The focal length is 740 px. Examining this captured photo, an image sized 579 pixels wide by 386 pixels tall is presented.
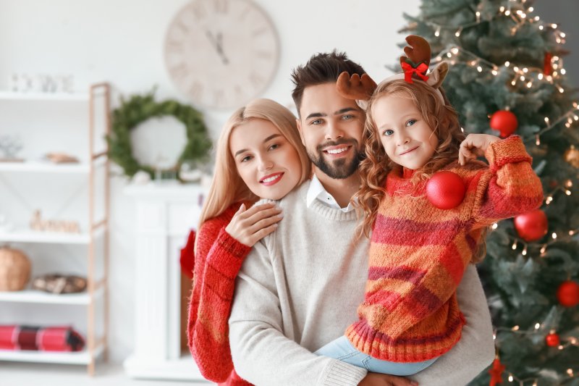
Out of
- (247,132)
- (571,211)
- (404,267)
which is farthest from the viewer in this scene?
(571,211)

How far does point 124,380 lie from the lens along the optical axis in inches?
172

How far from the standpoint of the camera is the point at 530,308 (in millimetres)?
2764

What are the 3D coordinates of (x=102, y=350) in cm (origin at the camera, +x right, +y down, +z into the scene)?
(-117, 98, 465)

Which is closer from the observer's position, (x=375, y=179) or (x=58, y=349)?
(x=375, y=179)

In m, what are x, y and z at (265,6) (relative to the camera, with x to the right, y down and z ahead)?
(-0.14, -1.09, 4.32)

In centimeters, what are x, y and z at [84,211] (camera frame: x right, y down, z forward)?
(-128, 11, 461)

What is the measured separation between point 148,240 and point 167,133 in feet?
2.16

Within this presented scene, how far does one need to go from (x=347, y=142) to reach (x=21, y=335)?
3.39 m

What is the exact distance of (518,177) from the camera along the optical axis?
138 centimetres

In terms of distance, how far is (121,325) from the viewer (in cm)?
467

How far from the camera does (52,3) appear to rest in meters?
4.50

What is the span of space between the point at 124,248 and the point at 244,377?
310 centimetres

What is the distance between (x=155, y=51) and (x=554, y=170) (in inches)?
102

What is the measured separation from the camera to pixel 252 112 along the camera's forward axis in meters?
1.83

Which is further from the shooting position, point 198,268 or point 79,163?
point 79,163

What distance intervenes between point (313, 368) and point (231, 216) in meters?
0.51

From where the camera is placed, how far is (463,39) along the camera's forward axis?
8.73 feet

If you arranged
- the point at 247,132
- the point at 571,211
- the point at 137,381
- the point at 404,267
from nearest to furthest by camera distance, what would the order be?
the point at 404,267
the point at 247,132
the point at 571,211
the point at 137,381

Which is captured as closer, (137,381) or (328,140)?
(328,140)

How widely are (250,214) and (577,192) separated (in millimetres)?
1554

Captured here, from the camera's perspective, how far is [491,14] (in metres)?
2.57

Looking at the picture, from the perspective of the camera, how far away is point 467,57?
2.64 m
